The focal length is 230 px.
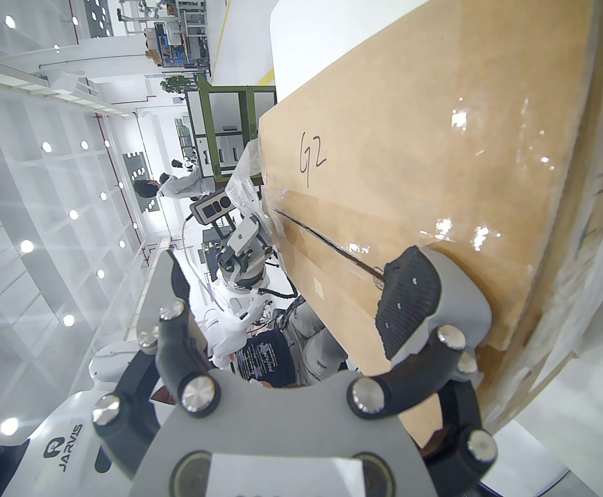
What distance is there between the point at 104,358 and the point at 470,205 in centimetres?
74.7

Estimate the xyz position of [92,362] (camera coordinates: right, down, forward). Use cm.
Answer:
(-48.2, 28.9, 51.6)

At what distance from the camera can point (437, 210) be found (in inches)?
3.29

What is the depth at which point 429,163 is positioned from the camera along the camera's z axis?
82mm

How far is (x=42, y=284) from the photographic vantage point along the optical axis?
386.8cm

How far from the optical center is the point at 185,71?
16.836 ft

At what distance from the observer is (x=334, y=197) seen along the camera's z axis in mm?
156

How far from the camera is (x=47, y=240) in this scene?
13.369 feet

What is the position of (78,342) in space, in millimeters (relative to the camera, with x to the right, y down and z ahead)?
(-4253, 1995, 4262)

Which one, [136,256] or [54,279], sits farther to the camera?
[136,256]

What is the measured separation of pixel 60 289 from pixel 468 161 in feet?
20.451

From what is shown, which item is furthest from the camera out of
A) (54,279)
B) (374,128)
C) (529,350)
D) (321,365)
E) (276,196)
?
(54,279)

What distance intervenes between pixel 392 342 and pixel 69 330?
6.250 m

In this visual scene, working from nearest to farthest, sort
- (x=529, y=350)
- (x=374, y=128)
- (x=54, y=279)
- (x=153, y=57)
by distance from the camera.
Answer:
(x=529, y=350)
(x=374, y=128)
(x=54, y=279)
(x=153, y=57)

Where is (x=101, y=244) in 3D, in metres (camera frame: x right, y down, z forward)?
(-4.682, 0.027, 5.370)

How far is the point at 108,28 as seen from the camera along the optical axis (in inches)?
187.00

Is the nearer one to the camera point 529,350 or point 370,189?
point 529,350

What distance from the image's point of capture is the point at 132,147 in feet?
19.689

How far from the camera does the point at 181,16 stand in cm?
428.4

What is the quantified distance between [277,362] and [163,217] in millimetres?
6162

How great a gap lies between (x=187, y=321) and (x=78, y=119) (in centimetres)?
800.2

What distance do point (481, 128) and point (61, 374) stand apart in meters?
6.188

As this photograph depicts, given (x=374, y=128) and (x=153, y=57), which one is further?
(x=153, y=57)
